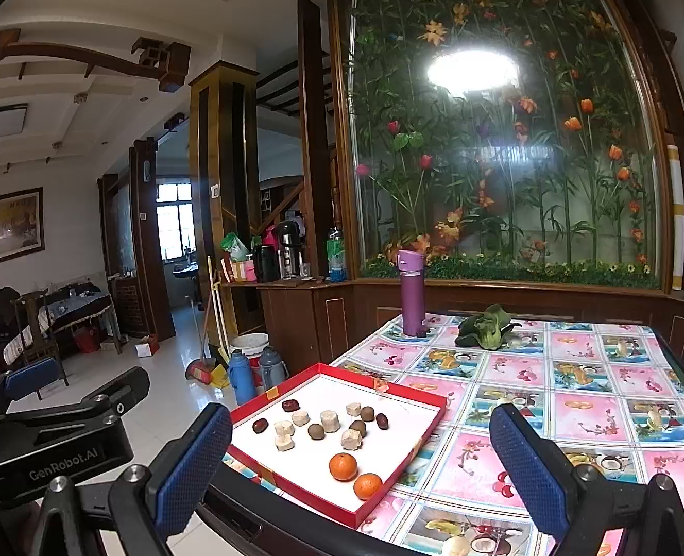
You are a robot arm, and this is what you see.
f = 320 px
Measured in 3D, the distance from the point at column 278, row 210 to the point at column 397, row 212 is 98cm.
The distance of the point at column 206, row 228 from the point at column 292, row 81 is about 217cm.
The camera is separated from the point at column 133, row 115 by 282cm.
